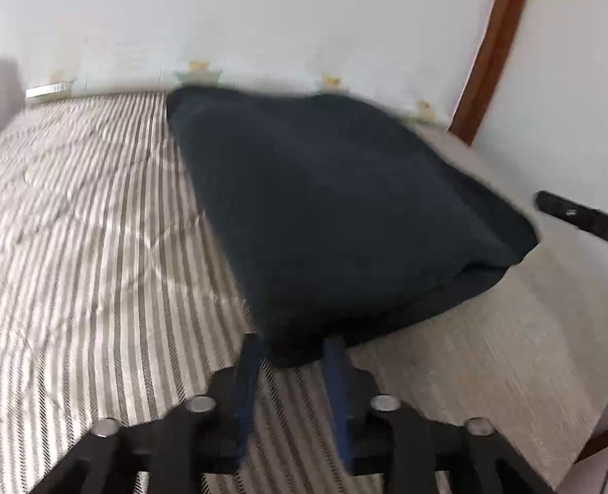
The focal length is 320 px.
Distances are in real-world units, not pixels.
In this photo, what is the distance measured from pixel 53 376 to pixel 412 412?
0.549ft

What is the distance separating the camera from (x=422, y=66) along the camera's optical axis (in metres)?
0.60

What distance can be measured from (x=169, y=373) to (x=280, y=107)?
0.803 feet

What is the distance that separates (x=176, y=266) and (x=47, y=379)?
0.365 feet

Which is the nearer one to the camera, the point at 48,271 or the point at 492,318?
the point at 48,271

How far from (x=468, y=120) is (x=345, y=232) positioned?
0.75m

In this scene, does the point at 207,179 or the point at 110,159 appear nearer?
the point at 207,179

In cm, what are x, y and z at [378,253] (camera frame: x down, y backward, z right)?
(0.3, -16.6, 4.0)

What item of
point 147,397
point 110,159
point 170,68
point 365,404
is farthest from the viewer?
point 170,68

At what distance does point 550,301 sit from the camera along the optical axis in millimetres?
282

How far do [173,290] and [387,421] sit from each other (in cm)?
15.3

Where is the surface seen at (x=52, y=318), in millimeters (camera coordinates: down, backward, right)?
(41, -140, -148)

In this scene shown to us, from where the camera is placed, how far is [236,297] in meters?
0.19

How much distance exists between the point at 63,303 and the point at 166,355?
77mm

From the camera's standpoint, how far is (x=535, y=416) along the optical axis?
0.545 ft

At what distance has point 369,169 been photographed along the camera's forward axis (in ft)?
0.72

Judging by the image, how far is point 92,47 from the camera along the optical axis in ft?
1.16

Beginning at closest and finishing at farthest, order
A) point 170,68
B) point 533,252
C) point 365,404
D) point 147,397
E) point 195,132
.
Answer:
1. point 365,404
2. point 147,397
3. point 195,132
4. point 533,252
5. point 170,68

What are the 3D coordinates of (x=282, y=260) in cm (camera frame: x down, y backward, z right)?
(0.7, -15.0, -1.0)

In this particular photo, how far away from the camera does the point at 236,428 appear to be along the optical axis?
0.07m

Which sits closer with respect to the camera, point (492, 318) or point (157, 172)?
point (492, 318)

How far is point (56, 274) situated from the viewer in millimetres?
162

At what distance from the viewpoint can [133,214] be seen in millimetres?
221
